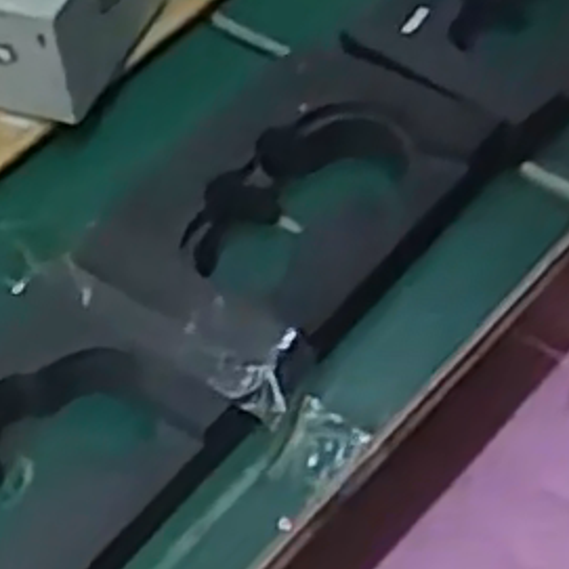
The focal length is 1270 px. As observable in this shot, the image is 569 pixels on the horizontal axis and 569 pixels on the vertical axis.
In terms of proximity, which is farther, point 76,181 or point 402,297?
point 76,181

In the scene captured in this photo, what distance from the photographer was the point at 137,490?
56.2 cm

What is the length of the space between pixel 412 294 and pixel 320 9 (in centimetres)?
23.6

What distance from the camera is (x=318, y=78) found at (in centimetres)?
69.8

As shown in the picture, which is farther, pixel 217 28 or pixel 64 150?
pixel 217 28

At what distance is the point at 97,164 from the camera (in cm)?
69.7

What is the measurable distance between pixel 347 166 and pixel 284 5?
0.154 metres

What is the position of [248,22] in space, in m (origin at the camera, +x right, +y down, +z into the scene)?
(-0.022, -0.161, 0.780)

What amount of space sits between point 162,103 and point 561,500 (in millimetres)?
314

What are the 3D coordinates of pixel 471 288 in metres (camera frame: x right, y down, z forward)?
(0.092, 0.002, 0.632)

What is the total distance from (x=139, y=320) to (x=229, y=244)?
0.072m

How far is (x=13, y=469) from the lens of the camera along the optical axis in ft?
1.882

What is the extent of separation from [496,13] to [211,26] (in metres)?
0.176

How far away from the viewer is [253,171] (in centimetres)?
65.6

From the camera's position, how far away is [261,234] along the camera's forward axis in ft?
2.138

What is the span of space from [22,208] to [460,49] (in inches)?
10.13

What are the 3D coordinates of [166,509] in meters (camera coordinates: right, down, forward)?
(-0.051, 0.098, 0.548)

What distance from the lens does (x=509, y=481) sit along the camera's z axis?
2.170ft

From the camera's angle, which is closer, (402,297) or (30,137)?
(402,297)

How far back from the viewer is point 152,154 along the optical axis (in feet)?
2.311

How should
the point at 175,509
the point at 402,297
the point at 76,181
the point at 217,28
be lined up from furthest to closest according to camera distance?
1. the point at 217,28
2. the point at 76,181
3. the point at 402,297
4. the point at 175,509

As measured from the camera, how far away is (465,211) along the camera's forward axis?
25.66 inches

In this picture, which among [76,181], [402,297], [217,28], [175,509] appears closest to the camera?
[175,509]
